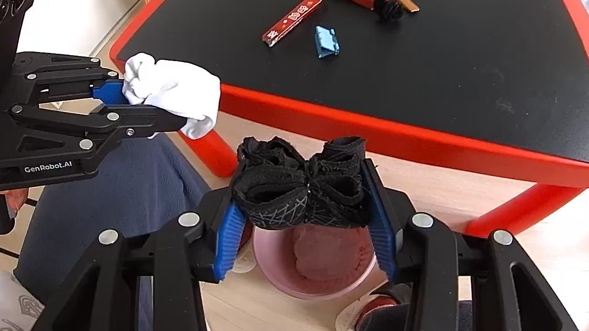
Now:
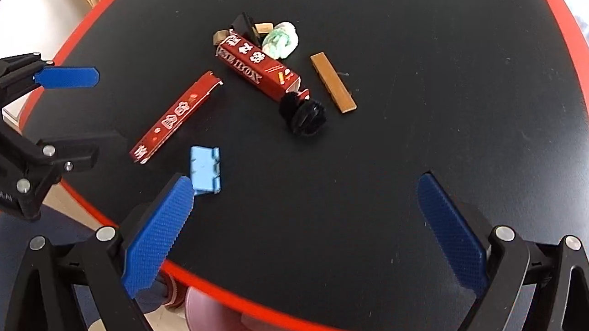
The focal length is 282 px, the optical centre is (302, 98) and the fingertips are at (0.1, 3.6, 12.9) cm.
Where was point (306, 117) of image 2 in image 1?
[392, 8]
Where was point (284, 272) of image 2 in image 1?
[394, 95]
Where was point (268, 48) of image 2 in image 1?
out of view
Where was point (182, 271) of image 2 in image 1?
[314, 105]
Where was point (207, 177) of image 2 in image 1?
[330, 44]
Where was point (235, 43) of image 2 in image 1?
out of view
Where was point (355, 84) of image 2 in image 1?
[416, 0]
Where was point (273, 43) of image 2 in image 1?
out of view
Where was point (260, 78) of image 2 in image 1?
out of view
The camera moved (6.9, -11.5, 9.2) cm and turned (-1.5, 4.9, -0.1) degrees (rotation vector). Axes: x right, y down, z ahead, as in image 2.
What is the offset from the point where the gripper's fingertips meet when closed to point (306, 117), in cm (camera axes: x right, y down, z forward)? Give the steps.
Match in image 1: (392, 8)
Lens distortion: too large to triangulate
Depth by eye ≈ 18.6 cm
Right of the camera = (x − centre x) × depth / focal length = (306 − 302) × 18.6 / 282 = 0.3 cm
Down from the camera = (y − centre y) × depth / focal length = (117 − 98) × 18.6 / 282 = 1.3 cm
From the fingertips = (right, down, depth) − fingertips = (0.3, 1.3, 18.6) − (0.1, 3.6, 12.9) = (0.2, -2.3, 5.7) cm
Between the fingers? no
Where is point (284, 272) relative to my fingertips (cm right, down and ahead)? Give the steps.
Match in image 1: (394, 95)
Lens distortion: too large to triangulate
Depth by eye ≈ 14.8 cm
Right of the camera ≈ -1.1 cm
Down from the camera ≈ 10.6 cm
From the fingertips = (right, down, depth) − fingertips = (-1.1, 10.6, 14.8) − (0.1, 3.6, 12.9) = (-1.2, 7.0, 1.9) cm
Between the fingers? no
